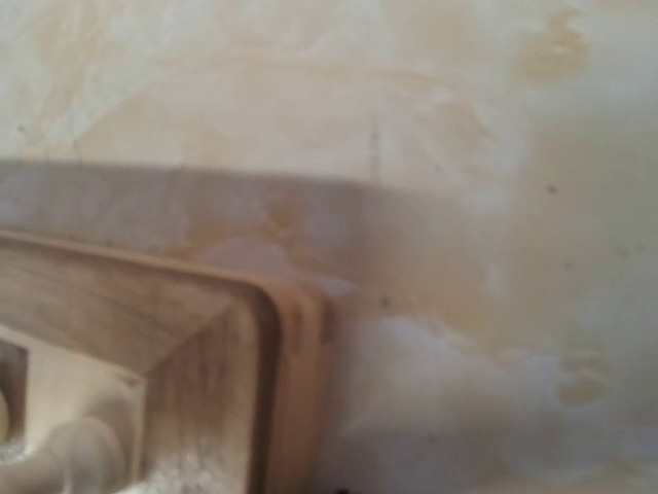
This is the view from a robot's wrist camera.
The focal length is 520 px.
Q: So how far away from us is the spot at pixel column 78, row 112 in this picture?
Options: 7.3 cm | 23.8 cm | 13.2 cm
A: 13.2 cm
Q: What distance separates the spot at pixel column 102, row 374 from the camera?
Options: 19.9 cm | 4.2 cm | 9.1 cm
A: 9.1 cm
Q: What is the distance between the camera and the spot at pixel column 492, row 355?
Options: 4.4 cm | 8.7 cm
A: 8.7 cm
